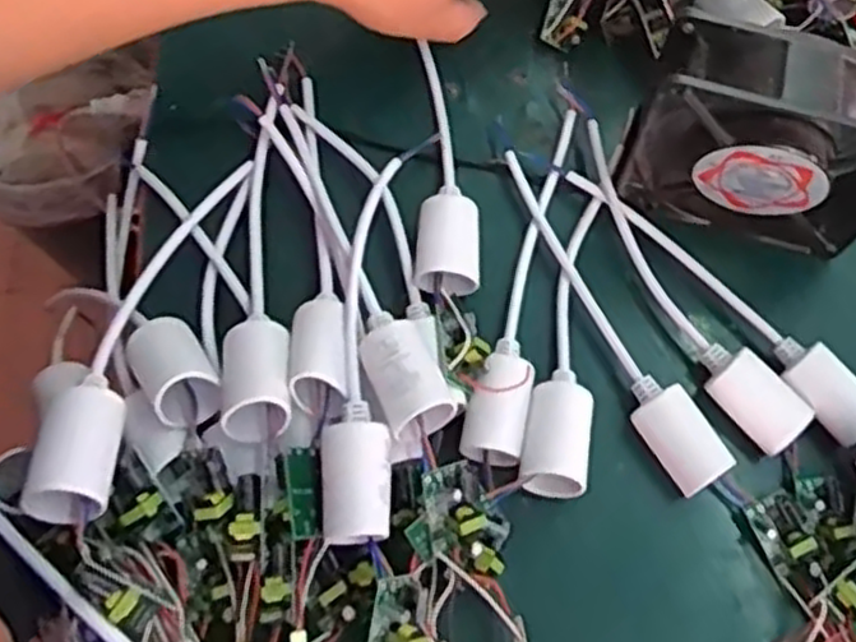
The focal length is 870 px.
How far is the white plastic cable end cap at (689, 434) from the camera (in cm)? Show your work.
Opposite edges: (650, 394), (713, 483)
Actual span ≈ 4.9 cm
Span in pixels = √((713 − 650)² + (483 − 394)²) = 109 px
Distance = focal length × actual span / span in pixels = 870 × 4.9 / 109 = 39.1 cm
